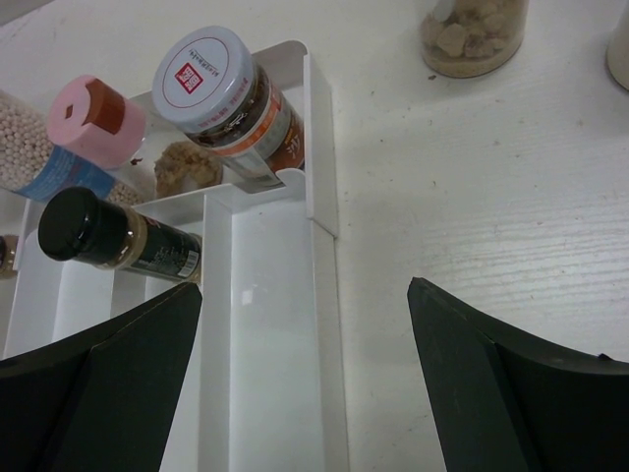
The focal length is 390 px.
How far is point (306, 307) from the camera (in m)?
0.25
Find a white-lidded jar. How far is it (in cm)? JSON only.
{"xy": [211, 79], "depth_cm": 20.4}
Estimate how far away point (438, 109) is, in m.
0.26
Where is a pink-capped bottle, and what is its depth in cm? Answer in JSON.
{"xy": [96, 116], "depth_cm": 21.6}
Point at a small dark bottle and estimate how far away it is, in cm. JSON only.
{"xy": [108, 234], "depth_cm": 20.5}
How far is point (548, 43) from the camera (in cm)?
24.1
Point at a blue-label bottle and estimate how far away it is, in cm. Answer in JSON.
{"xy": [39, 162], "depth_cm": 24.8}
